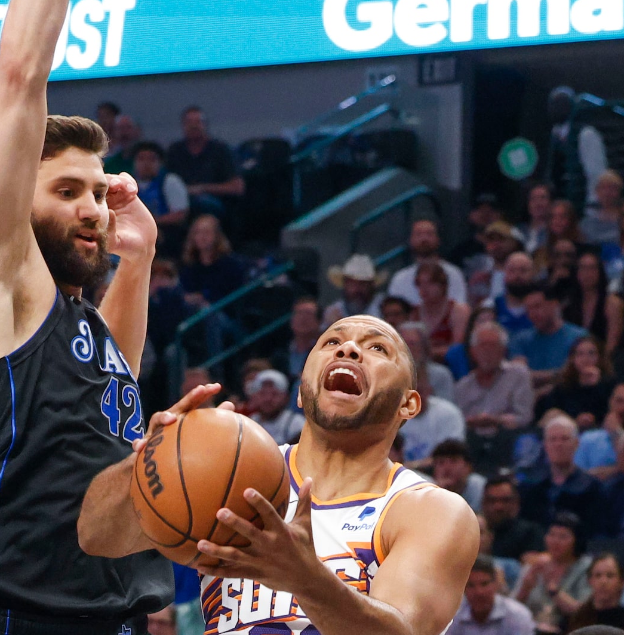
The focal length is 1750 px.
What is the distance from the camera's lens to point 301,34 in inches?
640

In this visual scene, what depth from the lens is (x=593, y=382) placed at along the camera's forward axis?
11378mm

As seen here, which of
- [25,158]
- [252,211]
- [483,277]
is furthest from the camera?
[252,211]

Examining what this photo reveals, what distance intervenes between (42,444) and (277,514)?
75 cm

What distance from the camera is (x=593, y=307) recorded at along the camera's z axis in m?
12.3

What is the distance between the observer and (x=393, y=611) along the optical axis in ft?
11.3

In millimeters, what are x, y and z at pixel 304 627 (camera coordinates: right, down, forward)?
(-17, 676, 3820)

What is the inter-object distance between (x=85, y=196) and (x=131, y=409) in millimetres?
488

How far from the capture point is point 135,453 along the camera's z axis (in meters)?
3.39

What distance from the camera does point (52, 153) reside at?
3906 millimetres

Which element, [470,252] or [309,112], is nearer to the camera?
[470,252]

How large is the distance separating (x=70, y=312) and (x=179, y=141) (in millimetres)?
11768

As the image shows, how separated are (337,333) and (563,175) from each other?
37.4 ft

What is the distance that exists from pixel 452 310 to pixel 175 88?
6.12 m

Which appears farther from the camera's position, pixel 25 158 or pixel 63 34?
pixel 63 34

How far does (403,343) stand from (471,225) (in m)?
10.9

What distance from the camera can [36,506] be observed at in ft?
12.0

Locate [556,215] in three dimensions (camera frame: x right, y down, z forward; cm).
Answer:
(181, -76, 1314)

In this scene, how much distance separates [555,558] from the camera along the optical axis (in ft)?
31.9

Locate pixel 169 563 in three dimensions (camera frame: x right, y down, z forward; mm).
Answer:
(-323, 557, 3964)

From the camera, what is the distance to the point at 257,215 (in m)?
16.0

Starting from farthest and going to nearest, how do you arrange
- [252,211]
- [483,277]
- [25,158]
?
[252,211]
[483,277]
[25,158]

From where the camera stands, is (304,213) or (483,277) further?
(304,213)
